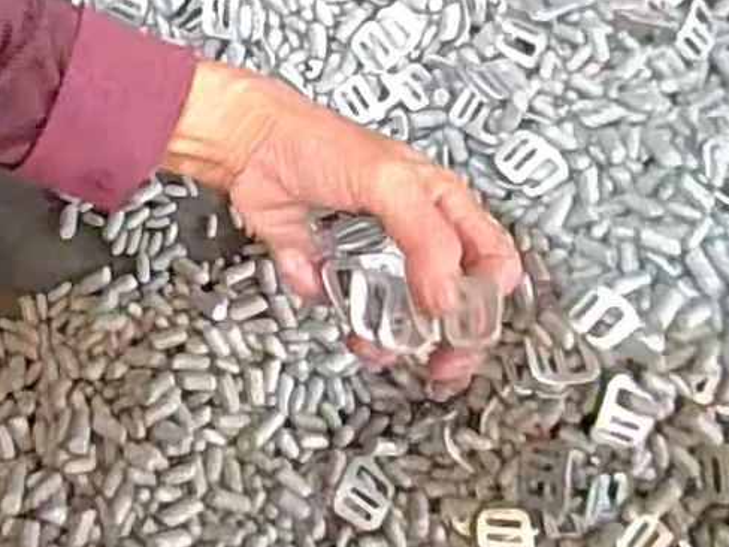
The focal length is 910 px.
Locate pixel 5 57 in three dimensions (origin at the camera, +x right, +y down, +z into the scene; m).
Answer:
(-0.130, -0.078, 0.309)

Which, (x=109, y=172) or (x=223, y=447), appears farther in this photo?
(x=223, y=447)

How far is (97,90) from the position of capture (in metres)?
0.322

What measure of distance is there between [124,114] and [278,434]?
7.83 inches

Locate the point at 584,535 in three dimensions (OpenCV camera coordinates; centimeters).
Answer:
(10.1, 12.3, 47.4)

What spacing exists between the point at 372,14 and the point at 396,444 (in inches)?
8.79

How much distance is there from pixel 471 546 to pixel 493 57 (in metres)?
0.246

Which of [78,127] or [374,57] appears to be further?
[374,57]

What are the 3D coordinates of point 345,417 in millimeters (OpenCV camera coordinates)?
(-12, 73, 481)

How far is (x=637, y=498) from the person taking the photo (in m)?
0.476

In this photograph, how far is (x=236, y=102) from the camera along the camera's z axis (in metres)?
0.350

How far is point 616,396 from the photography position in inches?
17.81

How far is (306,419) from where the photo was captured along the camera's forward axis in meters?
0.478

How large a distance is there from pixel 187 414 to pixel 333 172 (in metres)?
0.174

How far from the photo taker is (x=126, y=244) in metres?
0.483

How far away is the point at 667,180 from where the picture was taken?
18.59 inches

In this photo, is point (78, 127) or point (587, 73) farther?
point (587, 73)

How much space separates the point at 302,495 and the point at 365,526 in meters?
0.033

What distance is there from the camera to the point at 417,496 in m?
0.472

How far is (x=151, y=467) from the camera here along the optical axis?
439mm

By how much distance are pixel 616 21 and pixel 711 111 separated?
0.068 m
